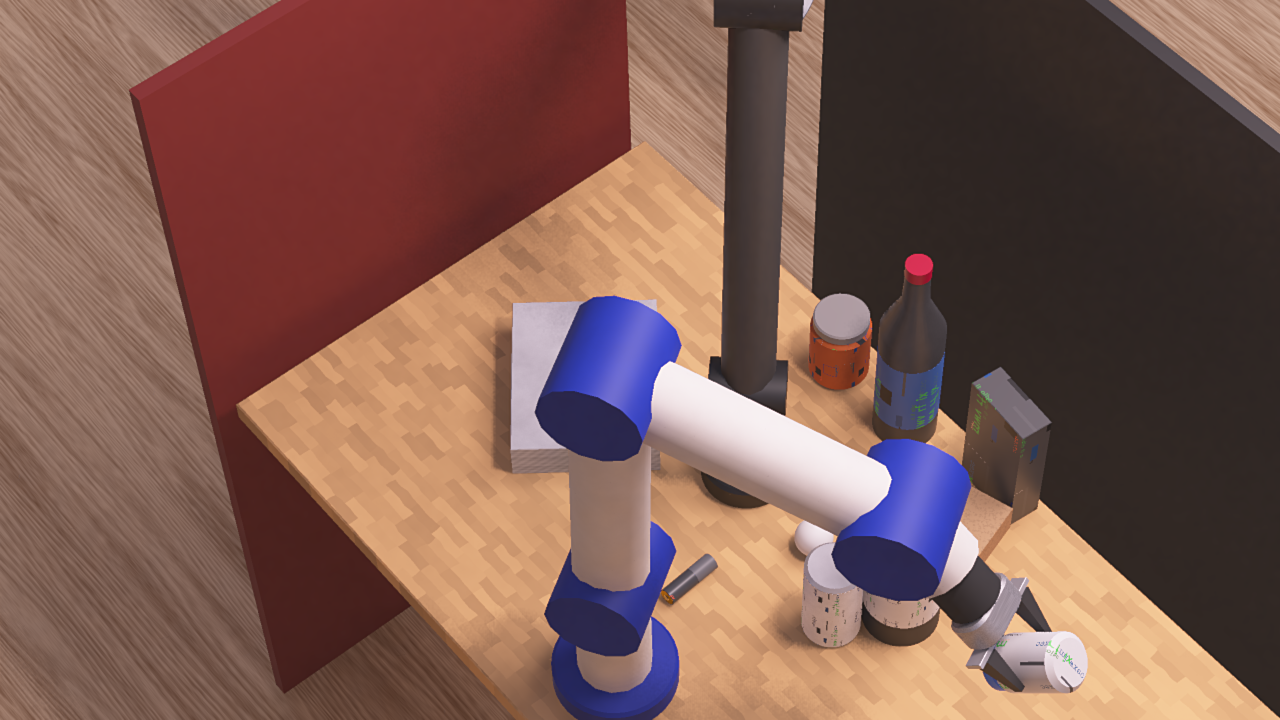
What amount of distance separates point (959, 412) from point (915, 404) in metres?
0.796

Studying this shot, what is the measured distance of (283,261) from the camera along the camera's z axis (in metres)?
3.366

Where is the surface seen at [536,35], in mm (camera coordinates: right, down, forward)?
(-123, -384, 3412)

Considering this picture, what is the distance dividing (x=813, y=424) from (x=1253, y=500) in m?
0.590

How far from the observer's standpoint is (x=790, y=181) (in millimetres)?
4553

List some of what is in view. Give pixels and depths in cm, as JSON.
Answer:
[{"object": "jar", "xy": [1043, 661], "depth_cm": 282.2}, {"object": "ball", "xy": [810, 537], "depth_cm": 323.8}]

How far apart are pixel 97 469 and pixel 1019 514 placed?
5.158 feet

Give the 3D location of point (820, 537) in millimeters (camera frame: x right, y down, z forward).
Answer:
(203, 200, 3239)

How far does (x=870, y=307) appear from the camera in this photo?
4.110m

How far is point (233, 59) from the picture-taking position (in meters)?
3.071

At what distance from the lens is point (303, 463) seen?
336.1 cm

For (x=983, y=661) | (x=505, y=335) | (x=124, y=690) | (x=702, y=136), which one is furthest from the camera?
(x=702, y=136)

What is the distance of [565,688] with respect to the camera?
10.291ft

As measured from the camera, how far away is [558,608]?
2.986 meters

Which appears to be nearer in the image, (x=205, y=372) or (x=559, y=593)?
(x=559, y=593)

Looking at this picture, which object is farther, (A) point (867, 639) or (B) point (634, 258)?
(B) point (634, 258)

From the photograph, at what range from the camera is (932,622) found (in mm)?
3185

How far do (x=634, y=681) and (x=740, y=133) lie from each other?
0.619m
